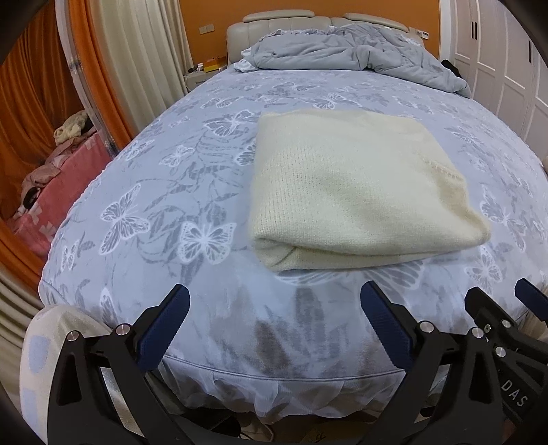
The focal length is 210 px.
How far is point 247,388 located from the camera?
140 mm

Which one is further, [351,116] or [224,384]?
[351,116]

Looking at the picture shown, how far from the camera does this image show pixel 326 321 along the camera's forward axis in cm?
15.5

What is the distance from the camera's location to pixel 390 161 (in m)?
0.178

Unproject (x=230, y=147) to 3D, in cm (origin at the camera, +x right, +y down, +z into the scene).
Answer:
(-7.4, -12.9, 34.1)

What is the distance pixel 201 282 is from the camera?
18.9cm

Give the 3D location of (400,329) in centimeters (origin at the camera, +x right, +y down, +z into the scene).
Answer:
(5.1, 4.3, 6.6)

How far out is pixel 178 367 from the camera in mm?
147

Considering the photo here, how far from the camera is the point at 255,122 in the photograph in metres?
0.406

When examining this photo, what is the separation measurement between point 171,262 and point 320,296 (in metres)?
0.155

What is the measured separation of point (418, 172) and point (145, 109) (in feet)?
5.491

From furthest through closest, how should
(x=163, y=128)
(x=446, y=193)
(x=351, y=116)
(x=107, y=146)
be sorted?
(x=107, y=146) > (x=163, y=128) > (x=351, y=116) > (x=446, y=193)

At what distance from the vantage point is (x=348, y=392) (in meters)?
0.126

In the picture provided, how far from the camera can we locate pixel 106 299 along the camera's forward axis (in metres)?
0.180

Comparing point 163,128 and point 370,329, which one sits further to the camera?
point 163,128

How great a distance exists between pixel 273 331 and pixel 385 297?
0.101 metres

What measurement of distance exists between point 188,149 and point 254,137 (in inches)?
5.09

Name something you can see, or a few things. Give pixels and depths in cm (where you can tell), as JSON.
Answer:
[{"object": "cream knitted sweater", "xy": [356, 191], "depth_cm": 15.6}, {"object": "crumpled grey duvet", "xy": [349, 47]}]
